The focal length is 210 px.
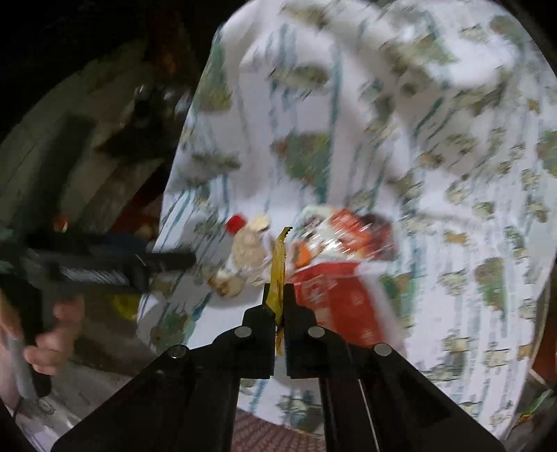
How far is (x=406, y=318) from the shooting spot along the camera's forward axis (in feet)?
0.592

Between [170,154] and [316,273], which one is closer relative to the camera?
[316,273]

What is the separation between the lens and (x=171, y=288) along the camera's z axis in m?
0.257

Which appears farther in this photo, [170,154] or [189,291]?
[170,154]

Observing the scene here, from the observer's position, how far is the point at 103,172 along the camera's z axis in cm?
54.0

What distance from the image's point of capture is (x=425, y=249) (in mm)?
217

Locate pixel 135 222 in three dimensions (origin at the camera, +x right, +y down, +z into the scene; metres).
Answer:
(-0.365, -0.031, 0.456)

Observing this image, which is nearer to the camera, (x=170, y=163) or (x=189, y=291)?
(x=189, y=291)

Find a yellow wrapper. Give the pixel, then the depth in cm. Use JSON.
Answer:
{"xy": [279, 261], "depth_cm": 15.2}

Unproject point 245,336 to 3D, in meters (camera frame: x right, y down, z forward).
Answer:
(-0.012, 0.039, 0.073)

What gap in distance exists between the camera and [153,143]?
0.451 metres

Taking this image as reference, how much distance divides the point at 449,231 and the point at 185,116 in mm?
520

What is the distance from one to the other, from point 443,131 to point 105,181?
87.1 centimetres

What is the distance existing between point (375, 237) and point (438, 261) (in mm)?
91

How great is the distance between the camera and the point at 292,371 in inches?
2.48

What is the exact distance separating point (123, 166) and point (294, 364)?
30.88 inches

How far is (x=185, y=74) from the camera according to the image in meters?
0.348

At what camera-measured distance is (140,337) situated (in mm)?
222
